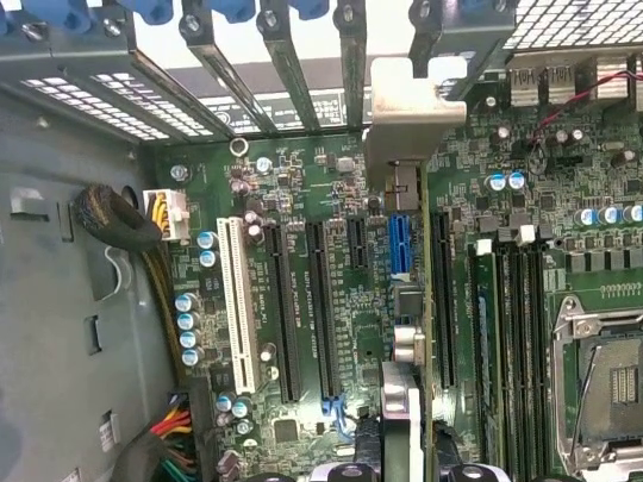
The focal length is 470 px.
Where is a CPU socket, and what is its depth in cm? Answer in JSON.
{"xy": [619, 381], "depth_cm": 25.0}
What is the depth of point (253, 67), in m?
0.146
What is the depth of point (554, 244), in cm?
24.2
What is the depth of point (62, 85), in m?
0.140
